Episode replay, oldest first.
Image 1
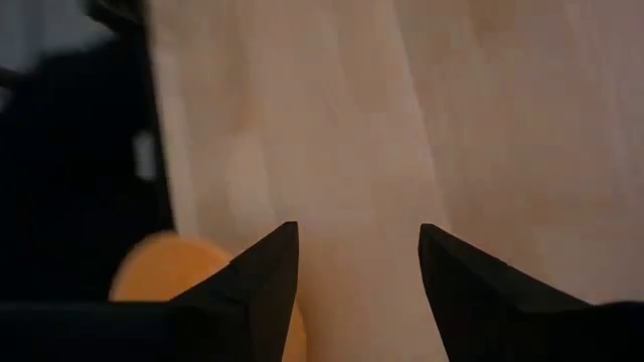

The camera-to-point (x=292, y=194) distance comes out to 25 cm.
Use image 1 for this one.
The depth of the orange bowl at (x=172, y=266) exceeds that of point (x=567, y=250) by 6 cm.
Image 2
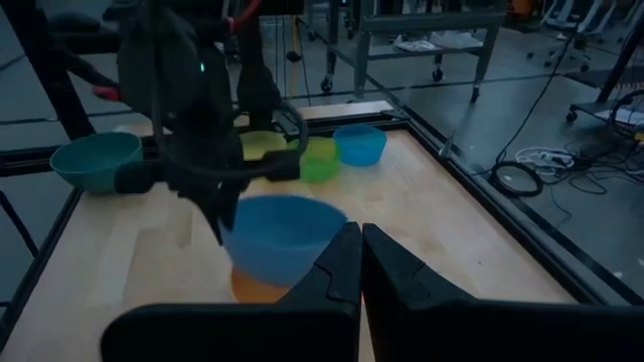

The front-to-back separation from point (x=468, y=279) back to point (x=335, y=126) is 36 cm.
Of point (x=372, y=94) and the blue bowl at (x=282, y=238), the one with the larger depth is point (x=372, y=94).
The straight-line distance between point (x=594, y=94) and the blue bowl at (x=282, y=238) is 402 cm.
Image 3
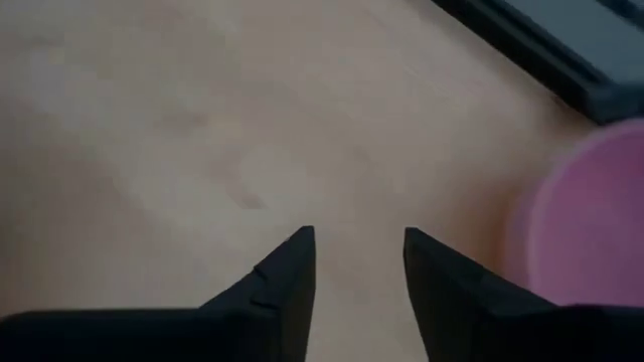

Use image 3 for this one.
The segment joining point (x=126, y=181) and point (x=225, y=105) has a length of 9 cm.
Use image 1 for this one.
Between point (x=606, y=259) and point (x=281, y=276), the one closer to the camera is point (x=281, y=276).
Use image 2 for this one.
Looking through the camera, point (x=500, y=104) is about 299 cm away.
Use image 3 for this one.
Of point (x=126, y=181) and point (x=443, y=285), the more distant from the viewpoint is point (x=126, y=181).
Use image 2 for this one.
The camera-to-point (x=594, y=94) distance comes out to 321 cm.
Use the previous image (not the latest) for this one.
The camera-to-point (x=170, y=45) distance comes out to 24 cm.
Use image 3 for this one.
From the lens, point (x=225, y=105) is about 23 cm away.
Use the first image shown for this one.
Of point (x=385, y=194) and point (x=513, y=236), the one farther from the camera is point (x=385, y=194).
